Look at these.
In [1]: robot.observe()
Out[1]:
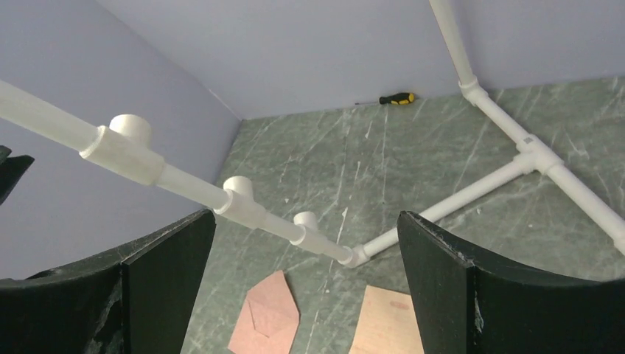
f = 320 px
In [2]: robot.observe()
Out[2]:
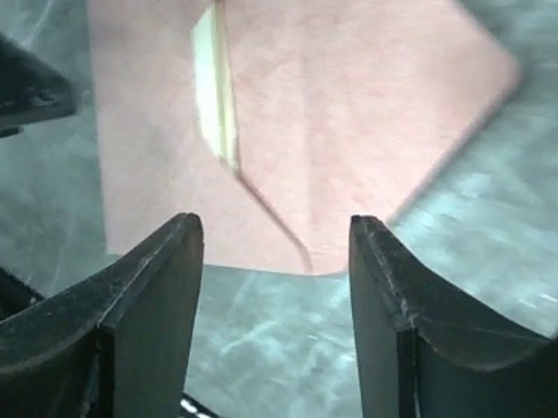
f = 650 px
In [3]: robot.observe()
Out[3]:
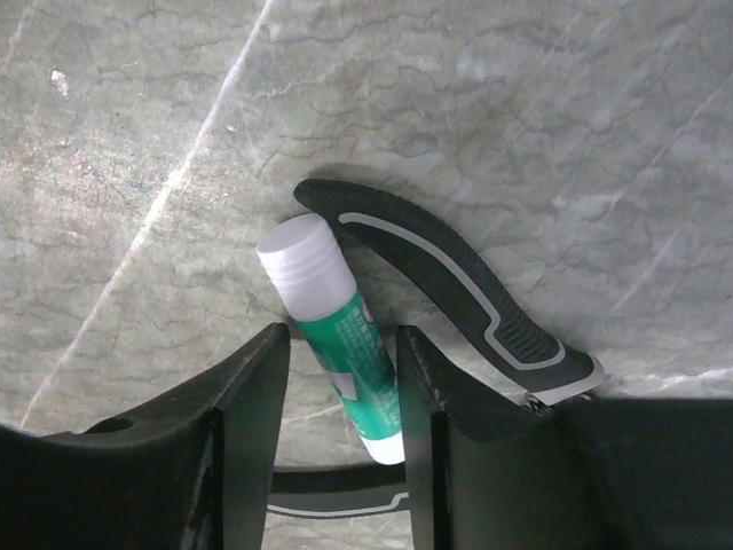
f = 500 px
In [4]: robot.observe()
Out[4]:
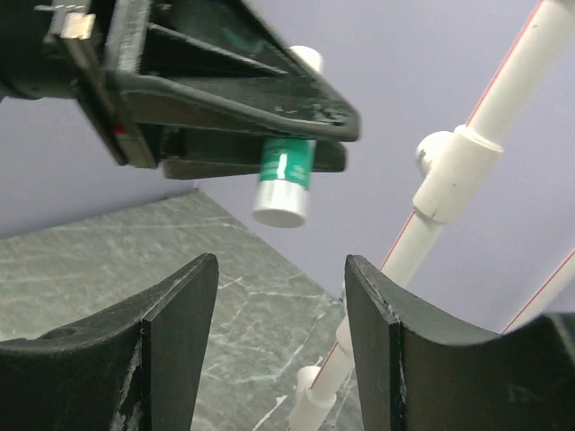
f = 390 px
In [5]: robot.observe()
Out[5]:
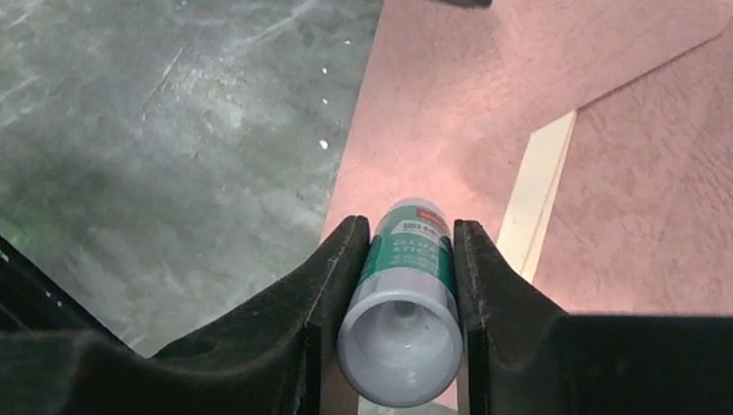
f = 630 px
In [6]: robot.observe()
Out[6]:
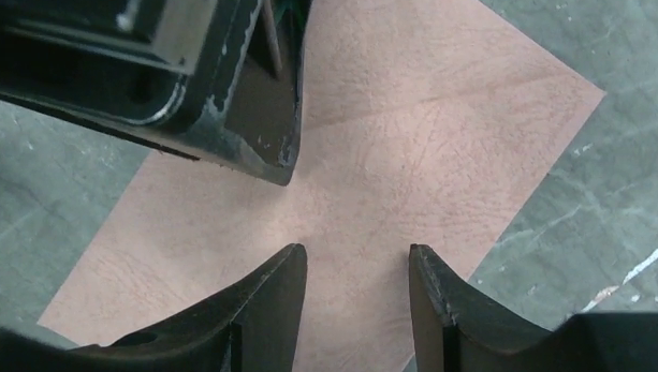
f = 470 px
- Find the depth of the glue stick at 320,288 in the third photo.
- The distance between the lens and the glue stick at 320,288 in the third photo is 12.5 centimetres.
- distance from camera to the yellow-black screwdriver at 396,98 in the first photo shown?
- The camera sees the yellow-black screwdriver at 396,98 in the first photo shown at a depth of 72.7 centimetres.
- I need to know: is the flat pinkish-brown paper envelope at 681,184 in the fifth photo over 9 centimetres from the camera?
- yes
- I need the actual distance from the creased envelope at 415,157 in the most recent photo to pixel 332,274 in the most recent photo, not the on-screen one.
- The 3D distance between the creased envelope at 415,157 in the most recent photo and pixel 332,274 in the most recent photo comes to 4.8 centimetres.
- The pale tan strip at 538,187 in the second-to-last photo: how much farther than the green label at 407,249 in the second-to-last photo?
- Compared with the green label at 407,249 in the second-to-last photo, the pale tan strip at 538,187 in the second-to-last photo is farther from the lens by 8.5 centimetres.
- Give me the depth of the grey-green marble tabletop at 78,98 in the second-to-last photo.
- From the lens, the grey-green marble tabletop at 78,98 in the second-to-last photo is about 24.7 centimetres away.
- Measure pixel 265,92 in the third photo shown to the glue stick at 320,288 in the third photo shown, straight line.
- From pixel 265,92 in the third photo shown to the glue stick at 320,288 in the third photo shown it is 4.9 centimetres.
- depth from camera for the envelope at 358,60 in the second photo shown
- Looking through the camera, the envelope at 358,60 in the second photo shown is about 24.8 centimetres away.
